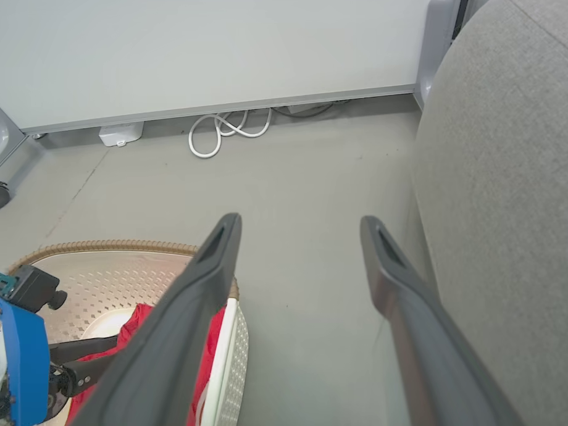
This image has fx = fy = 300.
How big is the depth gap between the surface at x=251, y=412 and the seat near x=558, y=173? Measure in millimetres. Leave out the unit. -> 222
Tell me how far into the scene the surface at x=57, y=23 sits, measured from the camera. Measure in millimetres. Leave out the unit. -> 537
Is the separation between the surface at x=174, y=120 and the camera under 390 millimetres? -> no
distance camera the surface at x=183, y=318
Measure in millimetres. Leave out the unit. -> 71
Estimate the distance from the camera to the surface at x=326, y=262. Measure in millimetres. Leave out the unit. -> 469
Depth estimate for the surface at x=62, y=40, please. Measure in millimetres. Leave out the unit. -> 560
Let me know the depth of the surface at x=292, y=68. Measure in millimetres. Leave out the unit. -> 585
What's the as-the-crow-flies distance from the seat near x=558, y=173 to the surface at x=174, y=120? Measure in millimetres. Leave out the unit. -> 808
